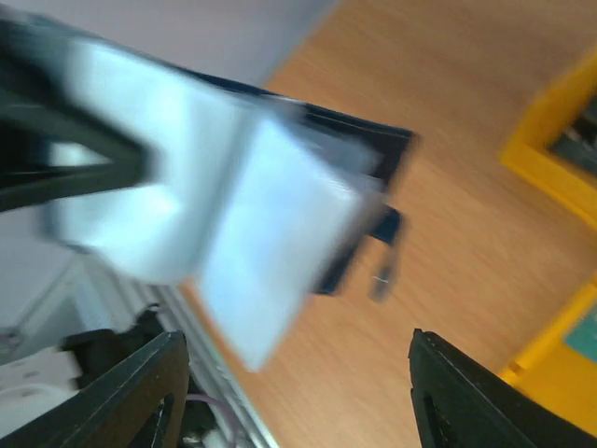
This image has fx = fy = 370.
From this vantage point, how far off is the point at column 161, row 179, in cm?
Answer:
About 14.4 centimetres
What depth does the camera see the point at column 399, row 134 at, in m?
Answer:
About 0.166 metres
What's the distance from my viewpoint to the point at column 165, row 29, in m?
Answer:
About 0.521 metres
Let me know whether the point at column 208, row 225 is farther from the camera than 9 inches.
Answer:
No
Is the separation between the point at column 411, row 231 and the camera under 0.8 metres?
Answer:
Yes
